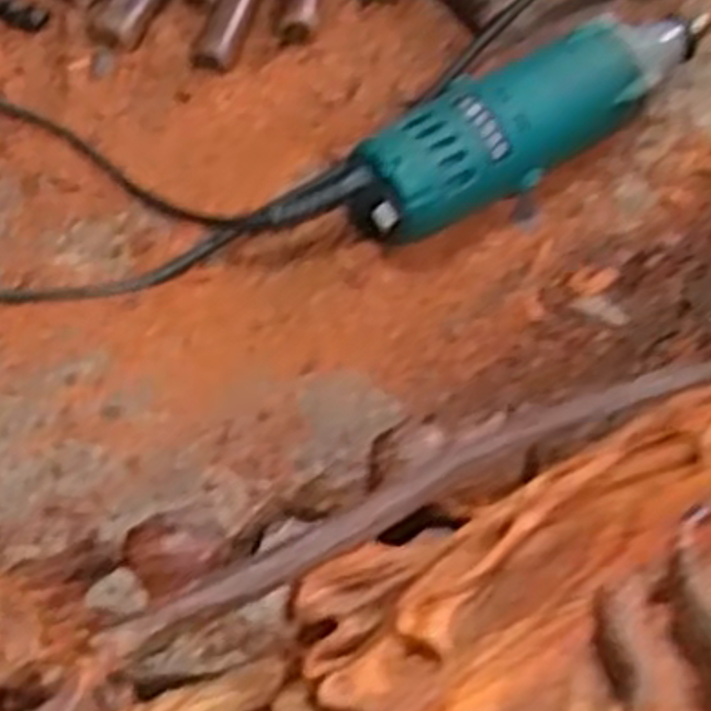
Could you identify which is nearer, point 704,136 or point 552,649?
point 552,649

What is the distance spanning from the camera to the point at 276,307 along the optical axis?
1.693ft

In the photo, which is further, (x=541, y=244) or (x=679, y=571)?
(x=541, y=244)

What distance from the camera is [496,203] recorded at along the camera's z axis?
0.554 meters

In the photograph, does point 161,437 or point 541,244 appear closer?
point 161,437

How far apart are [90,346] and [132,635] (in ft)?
0.902

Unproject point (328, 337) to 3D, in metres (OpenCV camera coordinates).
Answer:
(-0.012, -0.008, 0.514)

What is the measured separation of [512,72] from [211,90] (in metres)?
0.147

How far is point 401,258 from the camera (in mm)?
536

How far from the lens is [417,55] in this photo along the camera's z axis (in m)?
0.600

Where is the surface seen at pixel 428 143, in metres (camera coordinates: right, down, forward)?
(0.031, -0.090, 0.508)

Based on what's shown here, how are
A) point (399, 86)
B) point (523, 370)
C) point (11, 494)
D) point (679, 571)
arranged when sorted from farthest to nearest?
point (399, 86) > point (523, 370) > point (11, 494) > point (679, 571)

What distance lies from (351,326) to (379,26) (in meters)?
0.186

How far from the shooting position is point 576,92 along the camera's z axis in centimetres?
53.6

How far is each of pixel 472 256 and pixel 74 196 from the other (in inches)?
7.25

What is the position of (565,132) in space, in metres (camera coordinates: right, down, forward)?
(0.093, -0.099, 0.533)

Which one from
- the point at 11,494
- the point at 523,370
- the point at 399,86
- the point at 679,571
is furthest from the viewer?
the point at 399,86

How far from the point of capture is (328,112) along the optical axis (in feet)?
1.893

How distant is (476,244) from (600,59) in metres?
0.102

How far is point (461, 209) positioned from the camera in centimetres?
52.7

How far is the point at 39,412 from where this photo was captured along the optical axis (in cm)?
48.8

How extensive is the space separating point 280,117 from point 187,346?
0.134 meters

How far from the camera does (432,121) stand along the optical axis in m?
0.516
